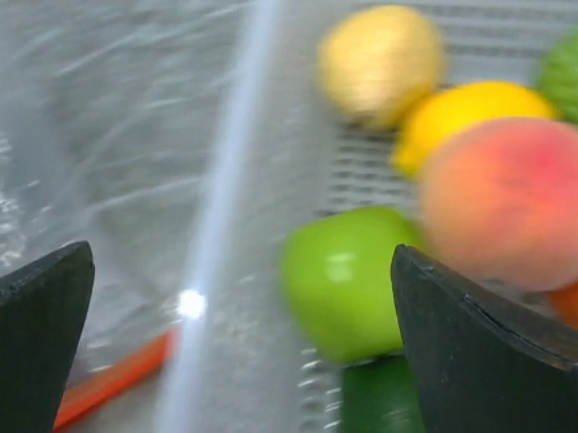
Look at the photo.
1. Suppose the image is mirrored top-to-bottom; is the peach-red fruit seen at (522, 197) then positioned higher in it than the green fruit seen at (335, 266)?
no
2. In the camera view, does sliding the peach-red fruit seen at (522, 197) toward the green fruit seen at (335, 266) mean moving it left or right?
left
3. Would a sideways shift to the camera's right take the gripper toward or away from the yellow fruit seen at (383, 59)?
toward
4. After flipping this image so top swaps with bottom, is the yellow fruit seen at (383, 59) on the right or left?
right
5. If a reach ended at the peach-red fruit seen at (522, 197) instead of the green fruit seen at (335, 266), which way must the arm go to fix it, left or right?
left
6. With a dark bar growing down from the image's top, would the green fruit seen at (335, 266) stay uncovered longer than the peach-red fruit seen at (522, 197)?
yes
